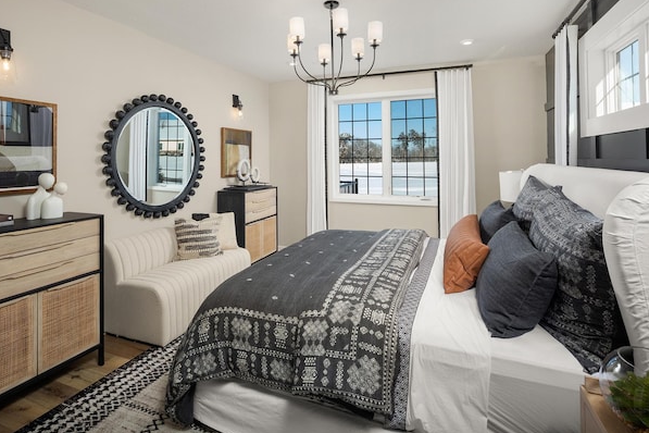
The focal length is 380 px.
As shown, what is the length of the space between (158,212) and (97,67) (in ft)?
4.44

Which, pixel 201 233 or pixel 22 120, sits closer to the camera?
pixel 22 120

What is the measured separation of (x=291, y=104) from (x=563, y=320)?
4830 mm

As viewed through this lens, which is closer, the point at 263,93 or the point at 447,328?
the point at 447,328

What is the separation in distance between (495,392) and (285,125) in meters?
4.88

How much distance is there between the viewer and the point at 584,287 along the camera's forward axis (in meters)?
1.34

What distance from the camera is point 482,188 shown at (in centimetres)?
484

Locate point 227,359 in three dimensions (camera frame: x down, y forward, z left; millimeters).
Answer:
(657, 1759, 445)

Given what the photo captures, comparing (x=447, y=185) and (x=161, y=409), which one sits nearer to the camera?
(x=161, y=409)

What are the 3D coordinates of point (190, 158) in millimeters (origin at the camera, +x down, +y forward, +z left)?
(-631, 4160, 1452)

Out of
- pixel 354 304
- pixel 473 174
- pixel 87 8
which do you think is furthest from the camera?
pixel 473 174

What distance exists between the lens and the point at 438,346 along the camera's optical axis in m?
1.46

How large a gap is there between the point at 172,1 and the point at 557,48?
321cm

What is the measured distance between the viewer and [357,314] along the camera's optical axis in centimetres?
160

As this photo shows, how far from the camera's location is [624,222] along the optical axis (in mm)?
1187

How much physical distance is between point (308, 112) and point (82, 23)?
2936 millimetres

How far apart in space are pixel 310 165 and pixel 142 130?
2437 mm

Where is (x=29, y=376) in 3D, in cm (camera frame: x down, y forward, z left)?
(89, 212, 164)

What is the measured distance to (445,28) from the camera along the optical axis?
358 cm

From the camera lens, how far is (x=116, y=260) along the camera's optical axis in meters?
2.92

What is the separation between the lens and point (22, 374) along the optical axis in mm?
2083

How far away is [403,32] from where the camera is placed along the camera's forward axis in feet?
12.0

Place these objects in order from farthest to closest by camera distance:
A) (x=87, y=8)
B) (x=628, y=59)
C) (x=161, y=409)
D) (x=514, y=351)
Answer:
(x=87, y=8)
(x=628, y=59)
(x=161, y=409)
(x=514, y=351)
